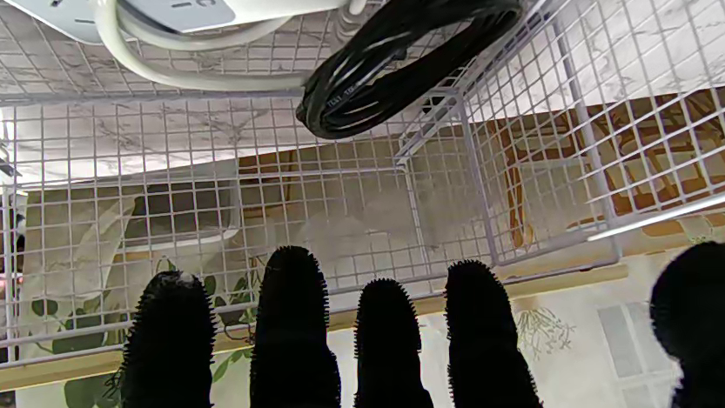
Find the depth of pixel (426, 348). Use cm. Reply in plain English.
The depth of pixel (426, 348) is 64.0 centimeters.
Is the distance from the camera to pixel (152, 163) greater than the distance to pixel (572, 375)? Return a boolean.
False
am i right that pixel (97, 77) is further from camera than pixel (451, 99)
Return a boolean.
False
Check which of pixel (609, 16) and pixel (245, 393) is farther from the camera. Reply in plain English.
When pixel (609, 16) and pixel (245, 393) are compared by camera distance, the farther is pixel (245, 393).
